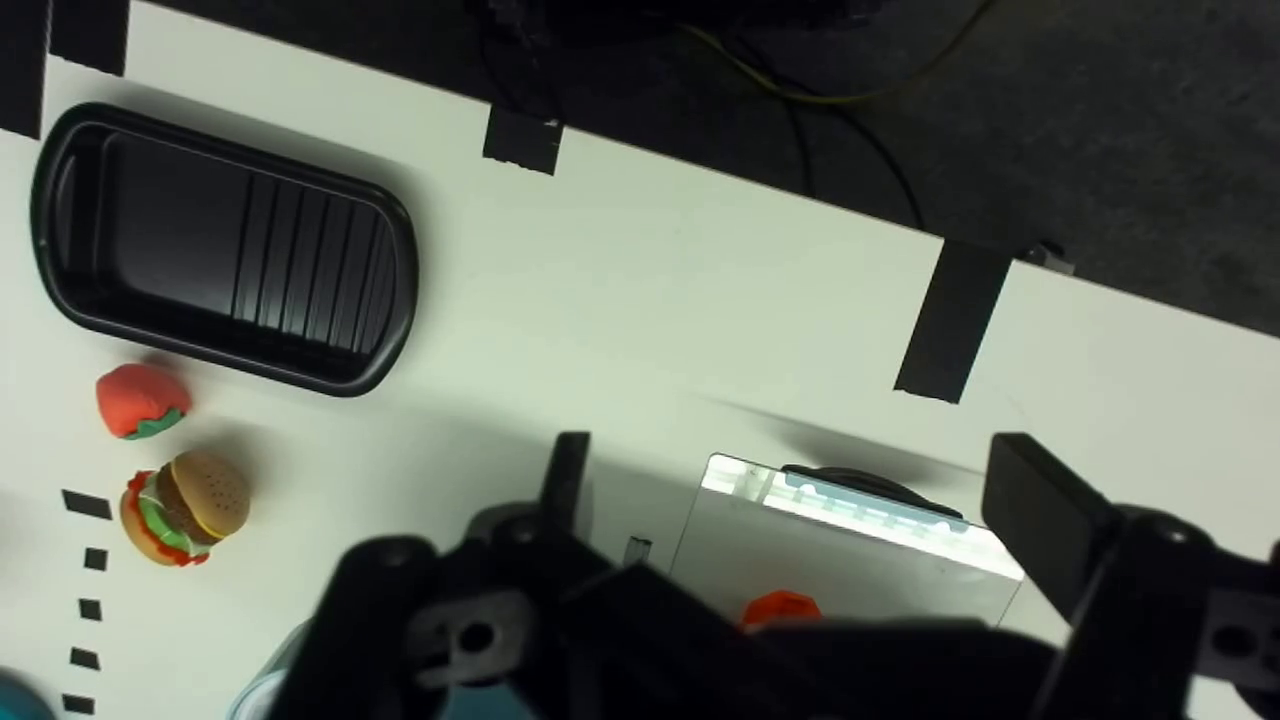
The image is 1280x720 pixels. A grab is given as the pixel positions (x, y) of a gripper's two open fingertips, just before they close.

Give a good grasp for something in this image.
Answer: [[100, 366], [196, 423]]

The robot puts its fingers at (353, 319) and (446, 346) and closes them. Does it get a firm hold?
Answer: Yes

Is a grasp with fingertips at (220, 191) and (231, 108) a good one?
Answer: Yes

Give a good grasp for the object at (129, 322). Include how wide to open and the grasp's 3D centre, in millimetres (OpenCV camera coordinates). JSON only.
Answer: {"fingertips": [[194, 303], [194, 362]], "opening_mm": 47, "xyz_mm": [-330, -21, 540]}

